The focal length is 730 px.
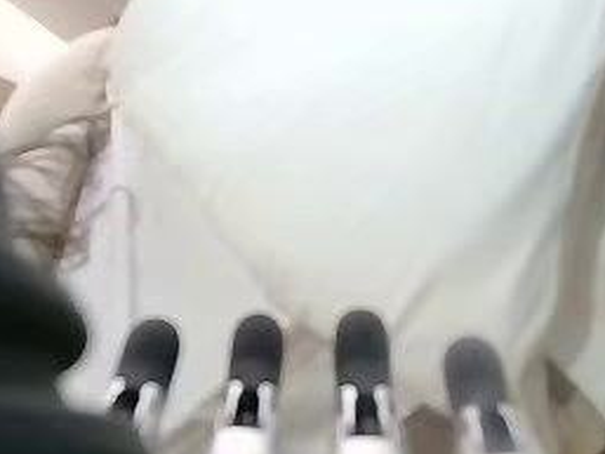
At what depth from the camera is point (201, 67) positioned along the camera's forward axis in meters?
0.90

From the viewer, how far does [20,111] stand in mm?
1908

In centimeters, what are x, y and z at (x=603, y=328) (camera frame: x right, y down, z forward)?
(22.3, 7.4, 55.7)

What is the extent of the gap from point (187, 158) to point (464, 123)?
33.7 centimetres

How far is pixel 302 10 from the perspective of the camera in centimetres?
78.8

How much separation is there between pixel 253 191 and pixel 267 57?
17.7 centimetres

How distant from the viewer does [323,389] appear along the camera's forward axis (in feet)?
2.46

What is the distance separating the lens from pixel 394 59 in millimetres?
641

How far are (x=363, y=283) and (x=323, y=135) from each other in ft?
0.50

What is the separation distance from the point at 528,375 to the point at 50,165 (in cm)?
125.6

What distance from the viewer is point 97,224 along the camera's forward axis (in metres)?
1.30

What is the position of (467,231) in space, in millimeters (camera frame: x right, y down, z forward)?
(121, 2, 546)

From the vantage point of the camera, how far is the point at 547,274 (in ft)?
1.72

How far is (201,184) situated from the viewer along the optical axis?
75.7 cm

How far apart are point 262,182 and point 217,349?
0.20 meters

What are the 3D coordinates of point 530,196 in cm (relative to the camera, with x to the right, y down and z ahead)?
(16.2, -2.3, 53.1)

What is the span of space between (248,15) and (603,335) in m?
0.56

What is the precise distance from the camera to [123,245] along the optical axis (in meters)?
1.15
